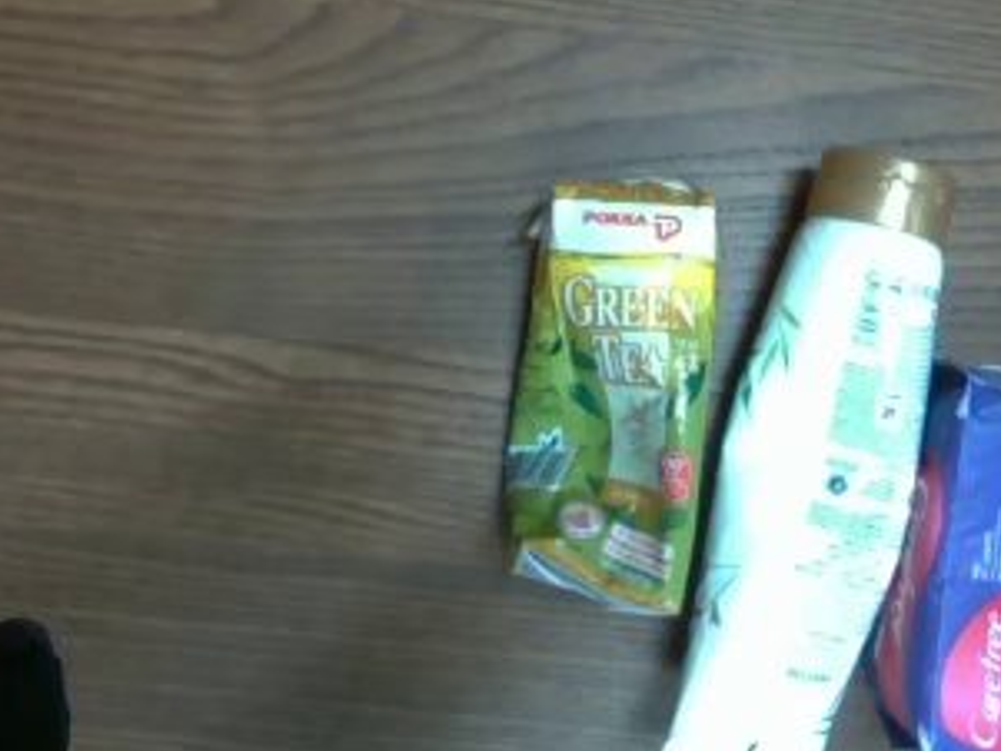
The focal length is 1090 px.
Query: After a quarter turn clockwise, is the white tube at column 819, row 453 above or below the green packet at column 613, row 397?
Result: below
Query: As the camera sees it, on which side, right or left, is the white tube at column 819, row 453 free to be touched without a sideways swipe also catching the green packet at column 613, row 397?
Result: right
